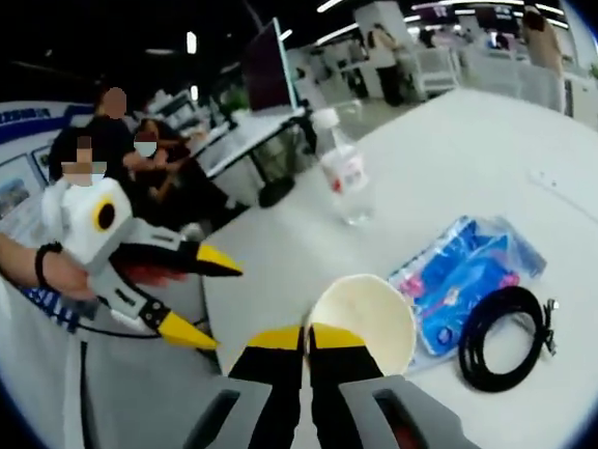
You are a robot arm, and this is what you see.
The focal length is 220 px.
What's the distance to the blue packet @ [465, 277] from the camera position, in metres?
roughly 0.161 metres
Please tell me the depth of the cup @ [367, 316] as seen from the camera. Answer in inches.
roughly 4.5 inches
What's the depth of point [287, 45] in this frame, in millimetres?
roughly 3361 millimetres
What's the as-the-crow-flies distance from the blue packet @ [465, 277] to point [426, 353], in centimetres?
roughly 8.0 centimetres
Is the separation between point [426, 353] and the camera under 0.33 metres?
yes
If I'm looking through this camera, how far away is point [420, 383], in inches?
roughly 5.5 inches
